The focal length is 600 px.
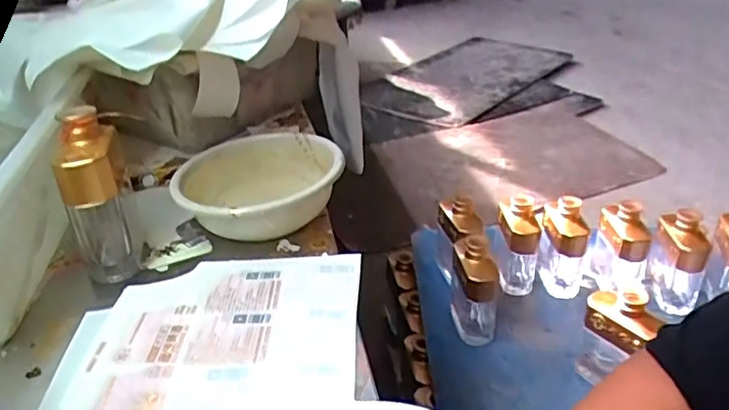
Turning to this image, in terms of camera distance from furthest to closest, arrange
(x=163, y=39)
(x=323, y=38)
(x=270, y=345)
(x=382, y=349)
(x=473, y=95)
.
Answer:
(x=473, y=95)
(x=382, y=349)
(x=323, y=38)
(x=163, y=39)
(x=270, y=345)

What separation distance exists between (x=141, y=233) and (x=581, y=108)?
2.236m

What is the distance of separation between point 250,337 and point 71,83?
0.415 metres

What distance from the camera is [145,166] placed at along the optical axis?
2.667ft

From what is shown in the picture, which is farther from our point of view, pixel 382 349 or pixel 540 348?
pixel 382 349

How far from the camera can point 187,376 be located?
484mm

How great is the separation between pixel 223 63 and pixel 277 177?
0.508 feet

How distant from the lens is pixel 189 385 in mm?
477

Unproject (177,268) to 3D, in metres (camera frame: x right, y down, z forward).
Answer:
(-0.194, 0.066, 0.618)

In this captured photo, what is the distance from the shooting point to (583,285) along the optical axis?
108.2 cm

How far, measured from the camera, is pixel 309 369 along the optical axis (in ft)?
1.606

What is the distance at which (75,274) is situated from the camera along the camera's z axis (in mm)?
624

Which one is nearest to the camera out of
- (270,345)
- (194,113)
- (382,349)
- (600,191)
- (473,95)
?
(270,345)

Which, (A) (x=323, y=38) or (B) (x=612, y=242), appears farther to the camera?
(B) (x=612, y=242)

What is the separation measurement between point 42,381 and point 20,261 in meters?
0.122

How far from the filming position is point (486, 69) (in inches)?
100.77

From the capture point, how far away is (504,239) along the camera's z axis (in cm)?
103.2

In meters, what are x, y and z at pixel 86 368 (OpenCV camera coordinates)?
(-0.233, 0.137, 0.500)

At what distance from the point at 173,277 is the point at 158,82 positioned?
1.000 feet

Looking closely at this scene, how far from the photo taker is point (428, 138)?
2.235 metres

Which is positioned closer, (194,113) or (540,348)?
(194,113)

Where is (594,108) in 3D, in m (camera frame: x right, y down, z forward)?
(1.007, -0.422, 2.610)

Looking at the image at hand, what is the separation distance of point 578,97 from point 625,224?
183.7cm
